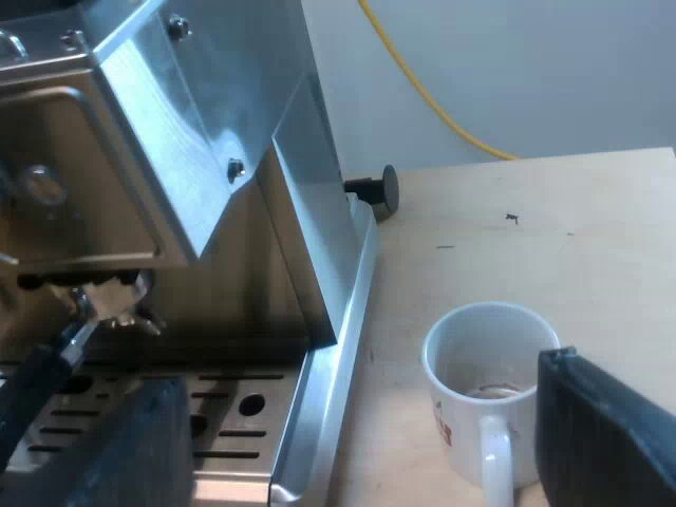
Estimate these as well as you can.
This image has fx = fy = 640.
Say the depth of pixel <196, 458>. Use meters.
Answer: 0.420 m.
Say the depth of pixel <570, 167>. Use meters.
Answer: 0.672 m.
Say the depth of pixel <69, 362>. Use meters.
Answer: 0.371 m.
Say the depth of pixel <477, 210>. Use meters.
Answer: 0.649 m.
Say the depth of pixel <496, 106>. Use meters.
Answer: 1.163 m.
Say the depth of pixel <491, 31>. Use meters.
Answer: 1.075 m.
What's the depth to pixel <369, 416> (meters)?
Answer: 0.488 m.
